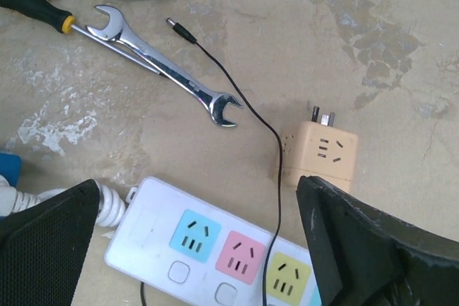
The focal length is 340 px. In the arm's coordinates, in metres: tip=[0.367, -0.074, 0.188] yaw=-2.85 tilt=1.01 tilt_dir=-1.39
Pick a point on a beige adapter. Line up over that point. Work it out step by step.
Beige adapter: at (320, 146)
Spot straight below the gripper: (181, 180)
Gap right in the picture ≈ 0.114 m
Gap up in the picture ≈ 0.027 m
Picture right, in the arm's axes = (cos(yaw), sin(yaw)) = (cos(-2.85), sin(-2.85)) = (-0.958, -0.287)
Picture up, in the arm's axes = (-sin(yaw), cos(yaw)) = (0.287, -0.958)
Move = gap right × picture right + gap up × picture up = 0.114 × (-0.958, -0.287) + 0.027 × (0.287, -0.958) = (-0.101, -0.059) m
New position = tip + move = (0.367, -0.074) + (-0.101, -0.059) = (0.266, -0.133) m
Length of the move = √((-0.101)² + (-0.059)²) = 0.117 m
Lined up before the move (within 0.02 m)? 0.117 ≥ 0.02, so no
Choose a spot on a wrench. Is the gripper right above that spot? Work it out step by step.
Wrench: at (116, 32)
Spot straight below the gripper: (181, 180)
Gap right in the picture ≈ -0.065 m
Gap up in the picture ≈ 0.136 m
Picture right, in the arm's axes = (cos(yaw), sin(yaw)) = (cos(-2.85), sin(-2.85)) = (-0.958, -0.287)
Picture up, in the arm's axes = (-sin(yaw), cos(yaw)) = (0.287, -0.958)
Move = gap right × picture right + gap up × picture up = -0.065 × (-0.958, -0.287) + 0.136 × (0.287, -0.958) = (0.101, -0.112) m
New position = tip + move = (0.367, -0.074) + (0.101, -0.112) = (0.468, -0.186) m
Length of the move = √(0.101² + (-0.112)²) = 0.151 m
Lined up (within 0.02 m)? 0.151 ≥ 0.02, so no
